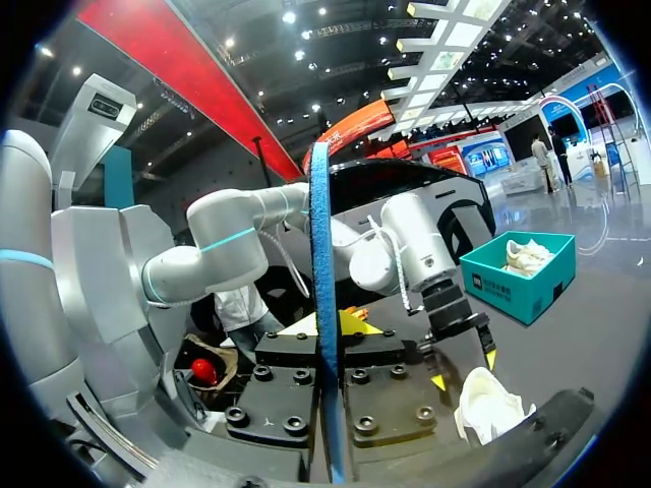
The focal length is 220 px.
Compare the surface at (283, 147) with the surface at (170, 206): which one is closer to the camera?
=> the surface at (170, 206)
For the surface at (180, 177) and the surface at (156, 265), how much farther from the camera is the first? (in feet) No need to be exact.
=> roughly 19 feet
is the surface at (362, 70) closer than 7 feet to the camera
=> no
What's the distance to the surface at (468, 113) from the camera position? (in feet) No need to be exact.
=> roughly 20 feet
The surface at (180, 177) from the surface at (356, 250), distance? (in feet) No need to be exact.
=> roughly 26 feet
